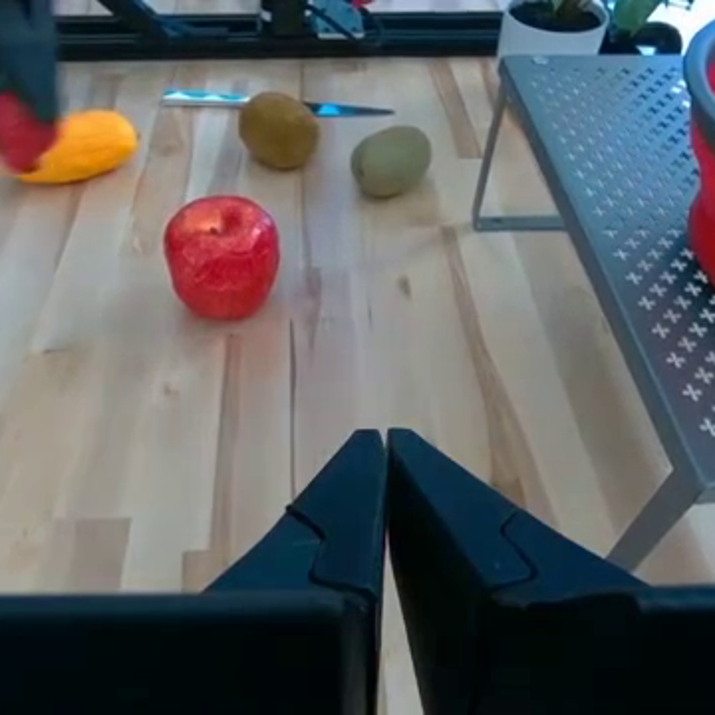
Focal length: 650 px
> To push the red apple near [223, 231] off the farther of the photo's left and right edges, which side of it do I poke, right or left?
left
> Pushing it away from the image centre, which direction does the red apple near [223, 231] go: right or left?
left
> Pushing it away from the image centre, which direction does the knife near [177, 98] go: left or right?
left
